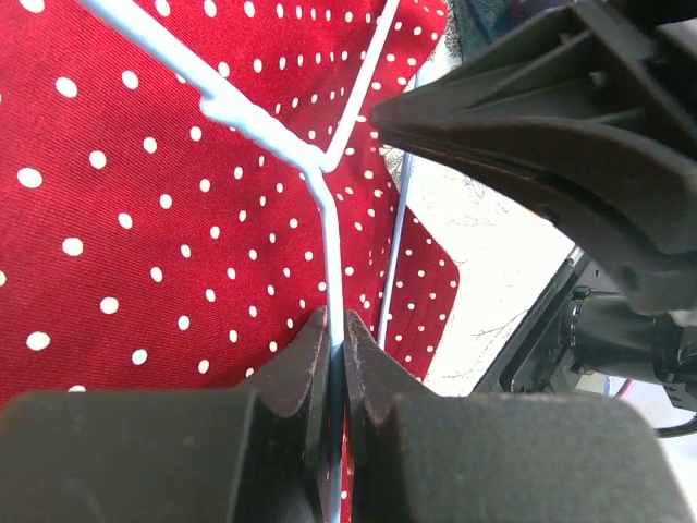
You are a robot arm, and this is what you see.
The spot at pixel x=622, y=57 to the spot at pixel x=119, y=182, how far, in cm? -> About 13.8 centimetres.
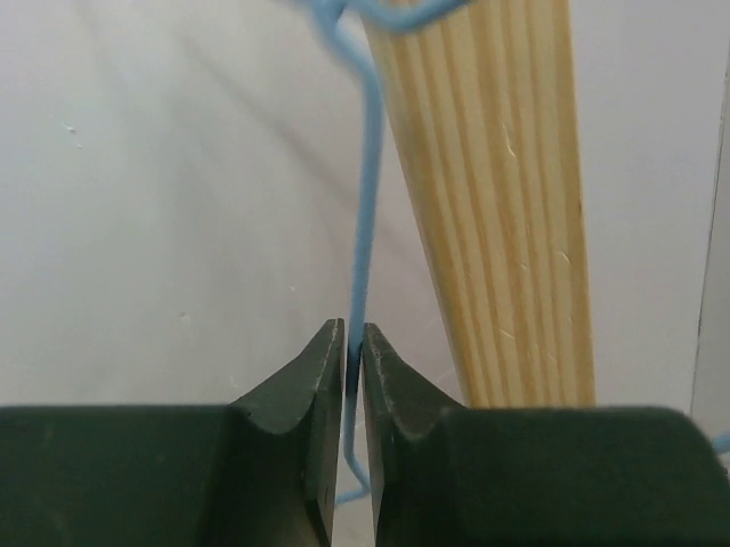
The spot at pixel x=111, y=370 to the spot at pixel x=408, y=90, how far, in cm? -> About 14.0 centimetres.
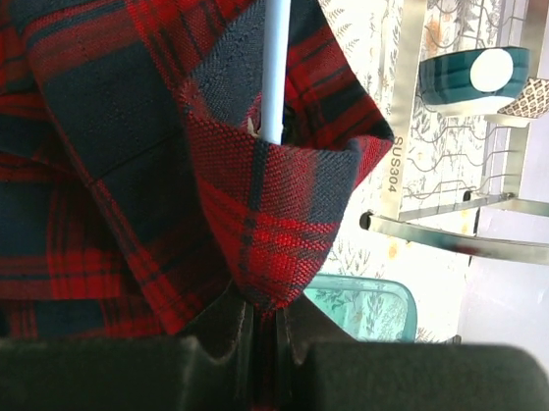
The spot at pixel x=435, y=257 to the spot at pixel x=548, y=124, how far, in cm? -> About 28.4 centimetres.
